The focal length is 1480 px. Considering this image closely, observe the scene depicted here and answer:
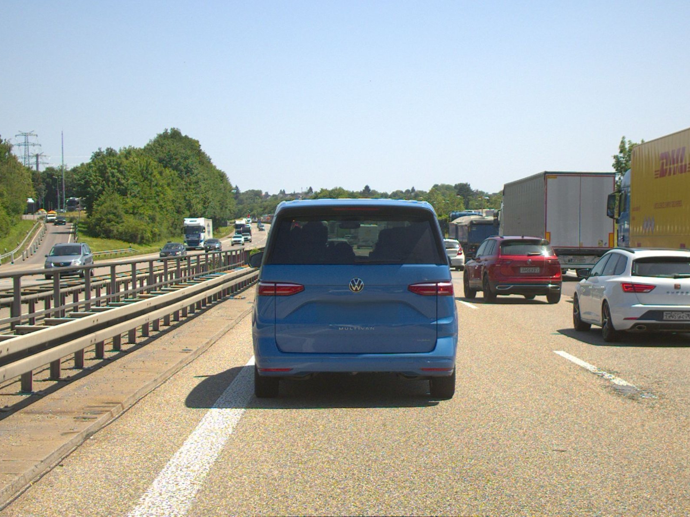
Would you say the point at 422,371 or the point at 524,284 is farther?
the point at 524,284

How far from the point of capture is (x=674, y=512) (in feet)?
26.9

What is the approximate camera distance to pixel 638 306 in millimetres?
21130

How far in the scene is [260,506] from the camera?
8.28 m

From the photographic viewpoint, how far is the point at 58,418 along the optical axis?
11540mm

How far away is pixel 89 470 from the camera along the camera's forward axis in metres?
9.55

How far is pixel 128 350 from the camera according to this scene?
60.5 ft

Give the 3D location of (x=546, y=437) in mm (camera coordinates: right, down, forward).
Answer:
(1520, 1344, 11122)

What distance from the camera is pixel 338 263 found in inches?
504

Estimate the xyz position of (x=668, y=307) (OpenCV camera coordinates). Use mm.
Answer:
(4587, 688, 20931)

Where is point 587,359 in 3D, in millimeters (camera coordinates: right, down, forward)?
(3060, 1263, 18643)

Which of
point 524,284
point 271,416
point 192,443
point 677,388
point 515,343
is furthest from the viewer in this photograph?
point 524,284

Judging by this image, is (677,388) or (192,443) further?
(677,388)

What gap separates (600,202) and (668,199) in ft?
59.5

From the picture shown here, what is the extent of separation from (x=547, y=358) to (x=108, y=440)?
882 centimetres

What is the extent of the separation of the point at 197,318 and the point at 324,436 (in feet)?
47.4

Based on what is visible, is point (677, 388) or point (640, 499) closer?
point (640, 499)

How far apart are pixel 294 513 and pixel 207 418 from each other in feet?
14.2

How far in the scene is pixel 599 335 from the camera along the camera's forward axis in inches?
915

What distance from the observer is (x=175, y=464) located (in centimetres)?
977

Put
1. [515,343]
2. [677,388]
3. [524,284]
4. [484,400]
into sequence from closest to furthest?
[484,400]
[677,388]
[515,343]
[524,284]

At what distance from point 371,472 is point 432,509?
4.47ft

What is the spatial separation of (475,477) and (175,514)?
211 centimetres
